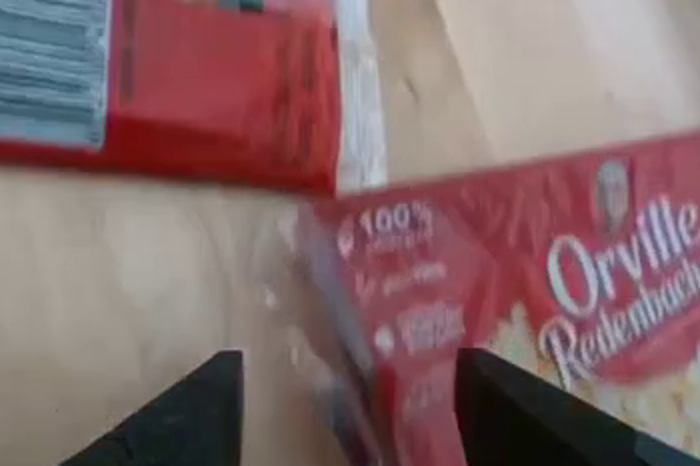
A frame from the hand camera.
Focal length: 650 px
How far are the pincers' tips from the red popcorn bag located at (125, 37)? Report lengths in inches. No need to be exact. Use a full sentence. The distance separating the red popcorn bag located at (125, 37) from the fingertips is 3 in.
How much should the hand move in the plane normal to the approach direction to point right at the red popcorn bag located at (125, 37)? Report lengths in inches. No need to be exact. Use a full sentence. The sideways and vertical offset from the gripper's axis to the red popcorn bag located at (125, 37) is 2 in left and 2 in up.
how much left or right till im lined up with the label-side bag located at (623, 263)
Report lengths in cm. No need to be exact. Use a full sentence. The lateral shift required before the jaws line up with the label-side bag located at (623, 263) is 7 cm right.
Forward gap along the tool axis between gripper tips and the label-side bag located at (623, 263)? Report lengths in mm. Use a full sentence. The axial distance from the jaws to the label-side bag located at (623, 263) is 45 mm.
